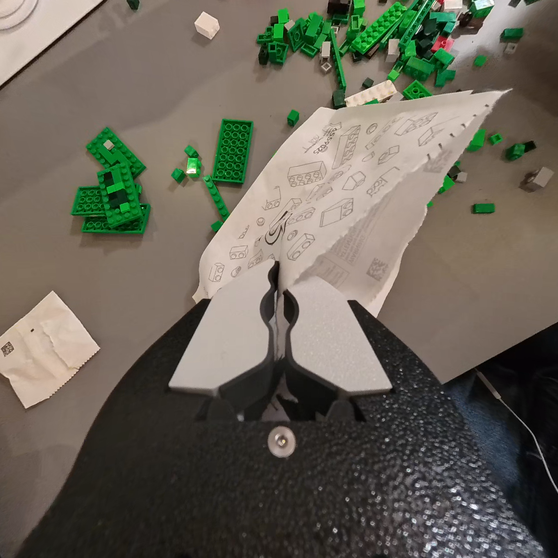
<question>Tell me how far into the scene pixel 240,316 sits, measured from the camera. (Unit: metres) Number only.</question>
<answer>0.087</answer>
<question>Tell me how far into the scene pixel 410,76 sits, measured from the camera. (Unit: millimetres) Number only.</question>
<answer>230</answer>
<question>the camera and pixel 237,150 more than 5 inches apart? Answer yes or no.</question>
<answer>yes</answer>
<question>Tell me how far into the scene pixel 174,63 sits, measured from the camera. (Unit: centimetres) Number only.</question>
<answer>25.2</answer>
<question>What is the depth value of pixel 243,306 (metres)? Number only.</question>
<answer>0.092</answer>
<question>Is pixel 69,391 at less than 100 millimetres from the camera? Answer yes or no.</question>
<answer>no</answer>
